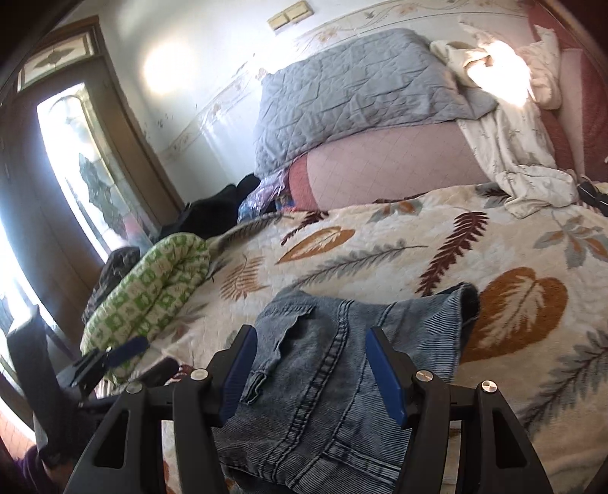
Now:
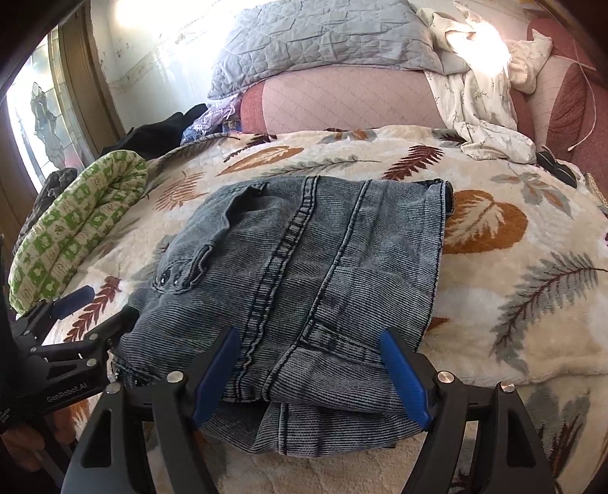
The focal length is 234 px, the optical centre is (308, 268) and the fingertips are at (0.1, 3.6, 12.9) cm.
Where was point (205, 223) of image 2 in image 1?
[263, 343]
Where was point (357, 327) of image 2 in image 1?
[366, 444]
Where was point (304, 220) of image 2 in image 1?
[338, 349]
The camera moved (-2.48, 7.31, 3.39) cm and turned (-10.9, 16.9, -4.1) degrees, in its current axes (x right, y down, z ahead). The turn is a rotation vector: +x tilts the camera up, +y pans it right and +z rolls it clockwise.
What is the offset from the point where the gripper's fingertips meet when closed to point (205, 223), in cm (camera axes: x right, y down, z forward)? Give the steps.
Match in image 1: (263, 343)
Lens distortion: too large to triangulate
Depth ~ 16.8 cm
Right of the camera ~ -8.0 cm
Down from the camera ~ -3.5 cm
Offset = (right, down, depth) - fingertips = (-8.0, -3.5, 16.8) - (0.1, 3.6, 12.9) = (-8.1, -7.1, 3.9) cm
Between the fingers? no
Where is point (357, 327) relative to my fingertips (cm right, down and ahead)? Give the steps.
Match in image 1: (366, 444)
Lens distortion: too large to triangulate
Depth ~ 11.1 cm
Right of the camera = (x - centre x) * depth / focal length = (357 - 308) * 11.1 / 234 = 2.3 cm
Down from the camera = (y - centre y) * depth / focal length = (327 - 268) * 11.1 / 234 = 2.8 cm
Offset = (right, down, depth) - fingertips = (2.3, 2.8, 11.1) - (0.1, 3.6, 12.9) = (2.2, -0.8, -1.8) cm
Between the fingers? maybe
